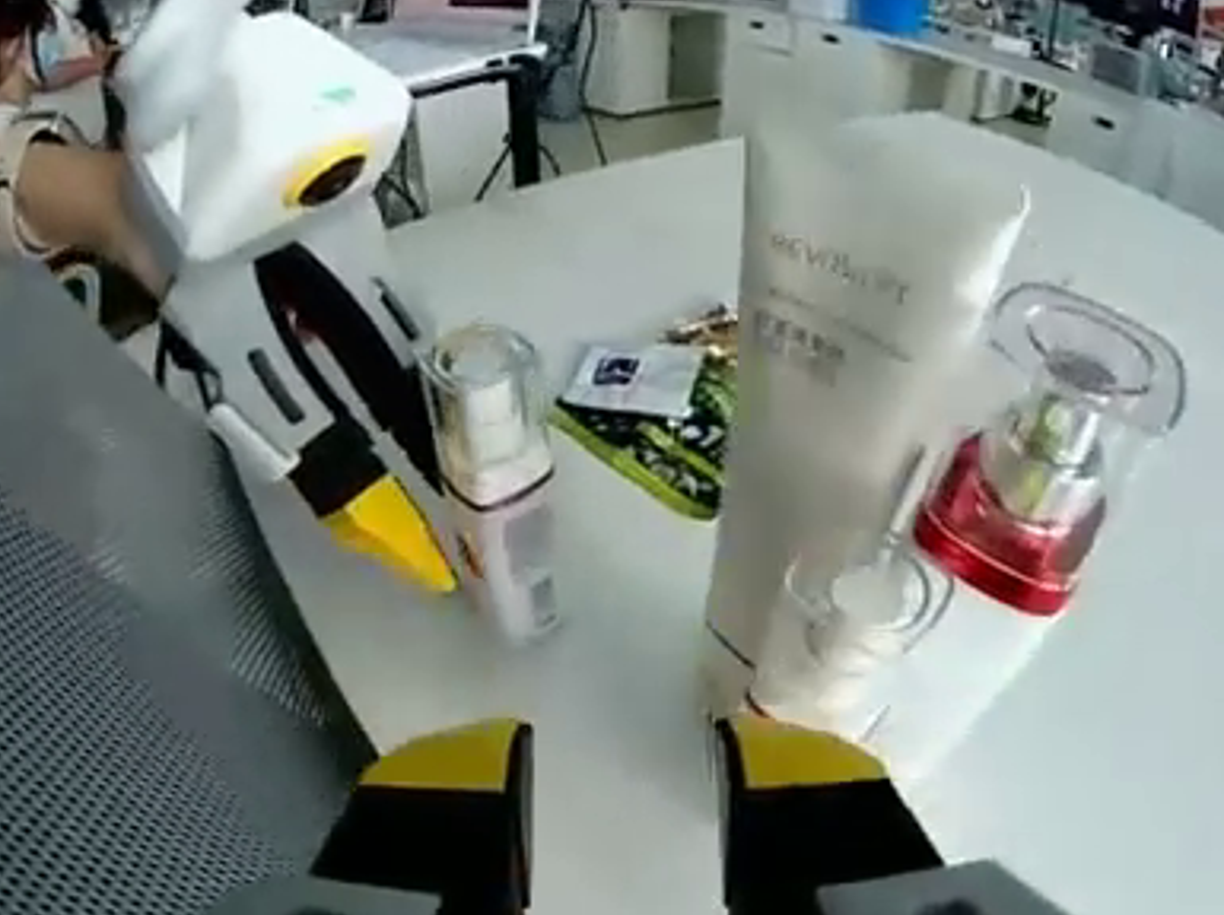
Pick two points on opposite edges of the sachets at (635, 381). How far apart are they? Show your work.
Physical size ≈ 6.8 cm
Endpoints: (567, 381), (694, 381)
Size in pixels = 694 − 567 = 127 px
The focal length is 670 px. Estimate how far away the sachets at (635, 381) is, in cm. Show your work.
Distance = focal length × physical size / size in pixels = 670 × 6.8 / 127 = 35.9 cm
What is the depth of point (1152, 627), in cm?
22.1
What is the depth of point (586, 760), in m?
0.199
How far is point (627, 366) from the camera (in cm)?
36.3
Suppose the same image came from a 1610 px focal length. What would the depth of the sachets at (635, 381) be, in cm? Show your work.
Distance = focal length × physical size / size in pixels = 1610 × 6.8 / 127 = 86.2 cm
